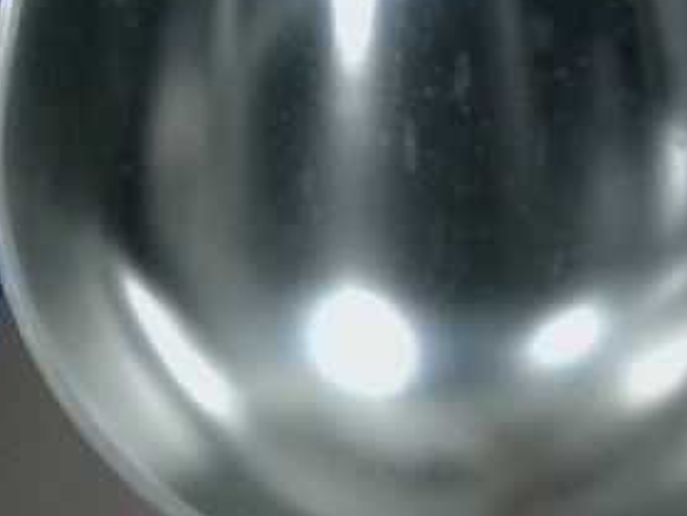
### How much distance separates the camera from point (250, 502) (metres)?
0.136 meters

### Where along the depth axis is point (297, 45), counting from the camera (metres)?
0.169 meters

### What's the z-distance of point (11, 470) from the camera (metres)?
0.335 meters

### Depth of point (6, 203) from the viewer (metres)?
0.141 meters

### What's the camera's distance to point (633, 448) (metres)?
0.146 meters

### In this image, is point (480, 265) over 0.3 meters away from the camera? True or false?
false

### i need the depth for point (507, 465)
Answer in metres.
0.145 meters

